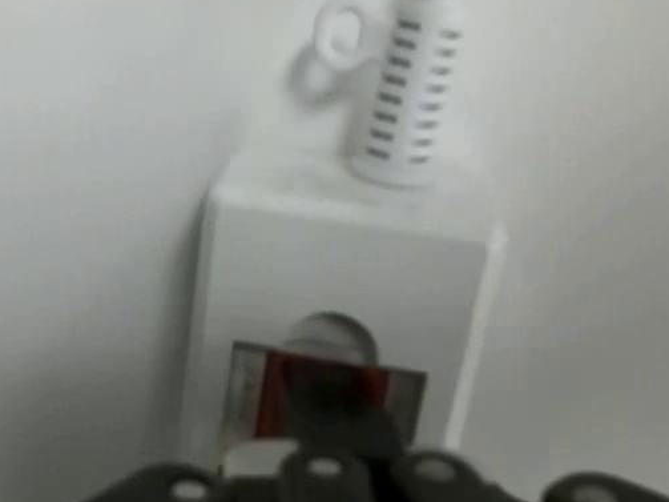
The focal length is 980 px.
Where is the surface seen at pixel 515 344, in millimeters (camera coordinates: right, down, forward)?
(36, 20, 212)

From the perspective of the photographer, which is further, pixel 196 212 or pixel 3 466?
pixel 3 466

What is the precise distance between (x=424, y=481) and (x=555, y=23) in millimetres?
101

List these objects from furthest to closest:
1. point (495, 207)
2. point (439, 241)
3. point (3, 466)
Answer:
point (3, 466), point (495, 207), point (439, 241)

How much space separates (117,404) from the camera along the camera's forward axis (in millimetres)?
221

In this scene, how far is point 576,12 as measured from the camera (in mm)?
192

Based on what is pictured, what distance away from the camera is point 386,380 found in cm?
19.0

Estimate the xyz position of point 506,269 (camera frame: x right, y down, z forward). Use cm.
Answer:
(3.4, 0.4, 20.8)

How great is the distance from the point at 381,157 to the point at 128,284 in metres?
0.063

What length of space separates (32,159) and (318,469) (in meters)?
0.112

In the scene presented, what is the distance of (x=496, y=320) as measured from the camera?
0.691ft

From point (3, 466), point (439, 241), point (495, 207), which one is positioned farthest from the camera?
point (3, 466)

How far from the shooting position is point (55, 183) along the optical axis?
0.678ft

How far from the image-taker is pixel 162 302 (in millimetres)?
213

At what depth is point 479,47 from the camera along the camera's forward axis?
195mm

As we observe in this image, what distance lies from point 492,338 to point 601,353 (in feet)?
0.070

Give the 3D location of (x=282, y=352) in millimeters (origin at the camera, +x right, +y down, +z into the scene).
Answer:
(-10, 19, 187)

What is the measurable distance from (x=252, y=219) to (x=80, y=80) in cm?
5.0

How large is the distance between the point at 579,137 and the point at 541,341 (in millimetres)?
42

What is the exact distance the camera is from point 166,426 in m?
0.222

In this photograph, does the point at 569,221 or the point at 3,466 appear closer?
the point at 569,221

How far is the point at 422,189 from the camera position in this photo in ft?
0.632
